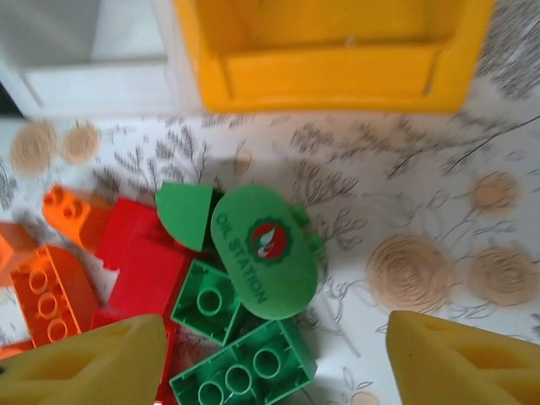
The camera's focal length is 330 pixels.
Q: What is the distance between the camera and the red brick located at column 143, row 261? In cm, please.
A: 16.3 cm
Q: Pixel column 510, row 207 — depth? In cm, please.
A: 15.3 cm
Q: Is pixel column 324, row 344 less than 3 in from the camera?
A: No
